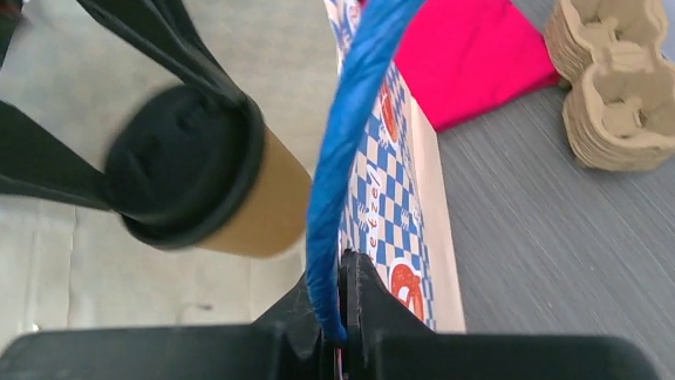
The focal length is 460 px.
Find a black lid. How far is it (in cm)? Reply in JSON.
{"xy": [174, 165], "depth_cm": 20.3}
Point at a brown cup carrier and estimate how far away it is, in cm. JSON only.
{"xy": [629, 107], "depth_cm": 49.1}
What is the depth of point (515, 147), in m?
0.533
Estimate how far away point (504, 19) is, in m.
0.567
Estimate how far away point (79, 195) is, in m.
0.201
